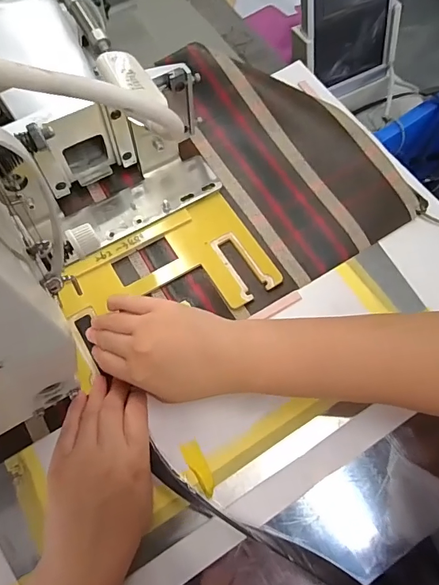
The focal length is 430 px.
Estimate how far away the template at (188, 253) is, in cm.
40.8
